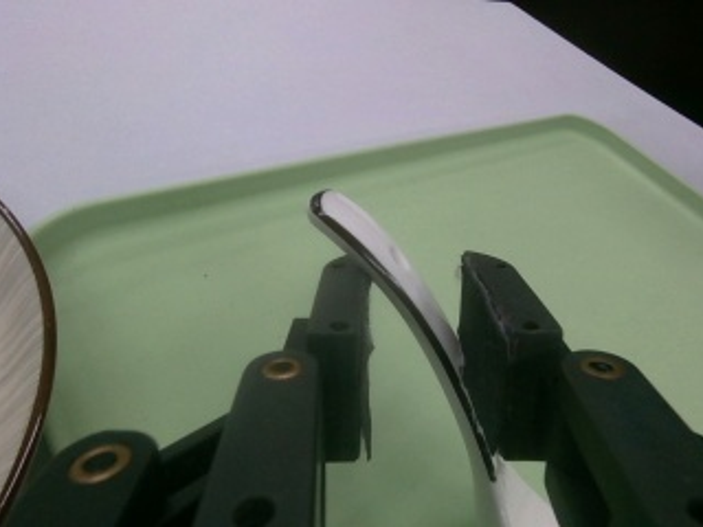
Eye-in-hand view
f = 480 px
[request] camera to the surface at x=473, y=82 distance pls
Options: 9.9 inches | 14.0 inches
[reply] 14.0 inches
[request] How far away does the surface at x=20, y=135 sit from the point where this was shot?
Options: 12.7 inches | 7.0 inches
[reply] 7.0 inches
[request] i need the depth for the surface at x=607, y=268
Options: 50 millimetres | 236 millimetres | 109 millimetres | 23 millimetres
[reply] 236 millimetres
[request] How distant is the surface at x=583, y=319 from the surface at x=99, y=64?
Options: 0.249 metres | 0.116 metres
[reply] 0.249 metres
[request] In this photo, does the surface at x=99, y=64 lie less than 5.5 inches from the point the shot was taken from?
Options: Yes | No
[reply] No
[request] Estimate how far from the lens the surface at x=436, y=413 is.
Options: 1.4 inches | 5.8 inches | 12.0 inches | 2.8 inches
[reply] 5.8 inches
